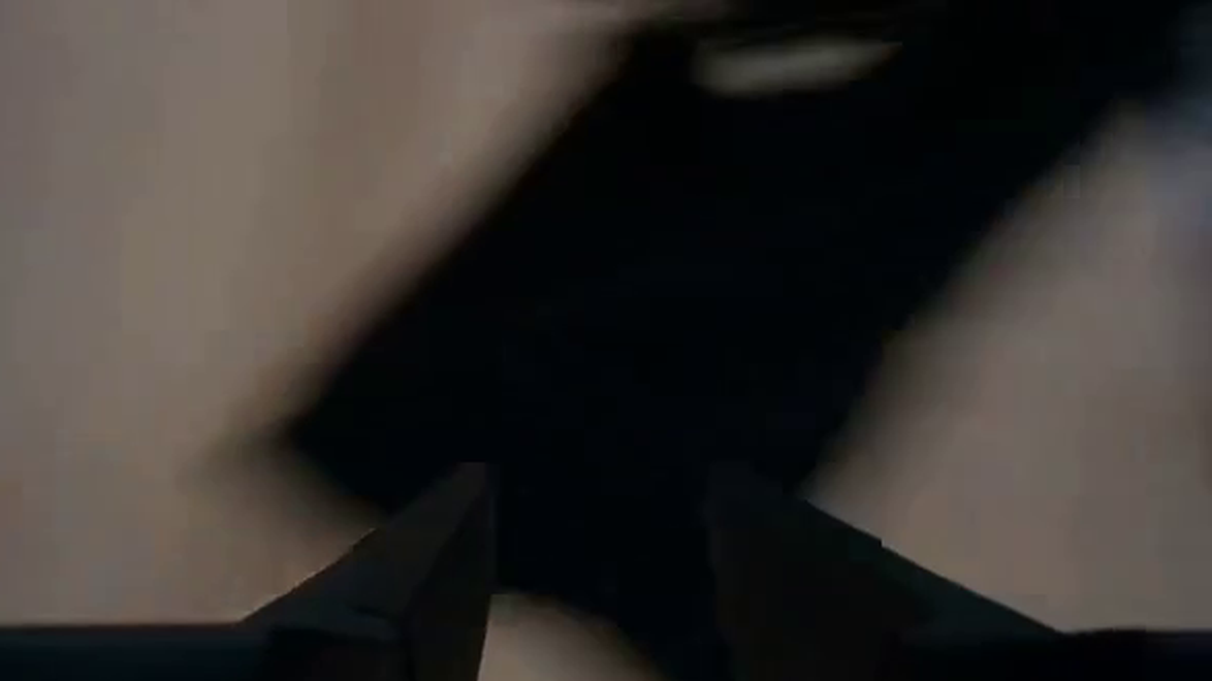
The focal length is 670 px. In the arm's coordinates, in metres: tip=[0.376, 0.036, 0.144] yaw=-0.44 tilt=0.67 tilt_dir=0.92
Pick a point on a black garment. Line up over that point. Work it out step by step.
Black garment: at (641, 333)
Spot straight below the gripper: (523, 545)
Error right in the picture ≈ 0.045 m
Error up in the picture ≈ 0.082 m
Picture right, in the arm's axes = (cos(yaw), sin(yaw)) = (cos(-0.44), sin(-0.44)) = (0.905, -0.426)
Picture up, in the arm's axes = (-sin(yaw), cos(yaw)) = (0.426, 0.905)
Move = error right × picture right + error up × picture up = 0.045 × (0.905, -0.426) + 0.082 × (0.426, 0.905) = (0.076, 0.055) m
Target = tip + move = (0.376, 0.036) + (0.076, 0.055) = (0.452, 0.091) m
Length of the move = √(0.076² + 0.055²) = 0.094 m
Lined up before the move (within 0.02 m)? 0.094 ≥ 0.02, so no
